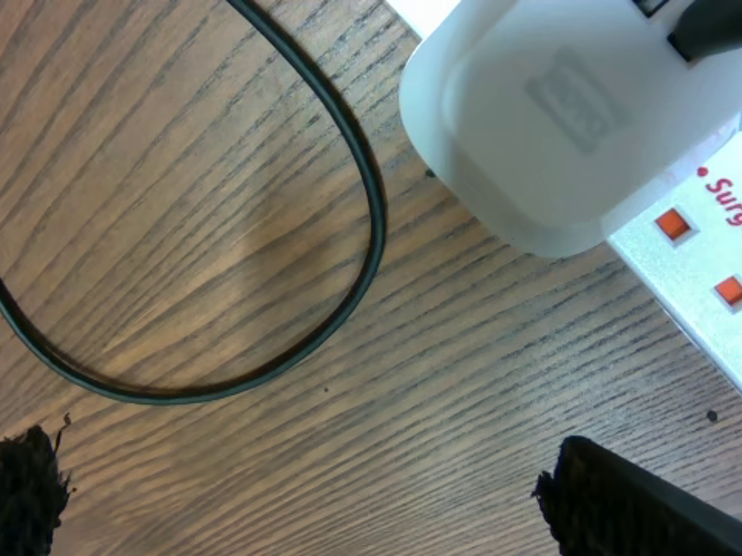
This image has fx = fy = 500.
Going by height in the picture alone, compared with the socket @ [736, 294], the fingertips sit lower.
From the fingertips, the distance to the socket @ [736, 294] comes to 4.2 inches.
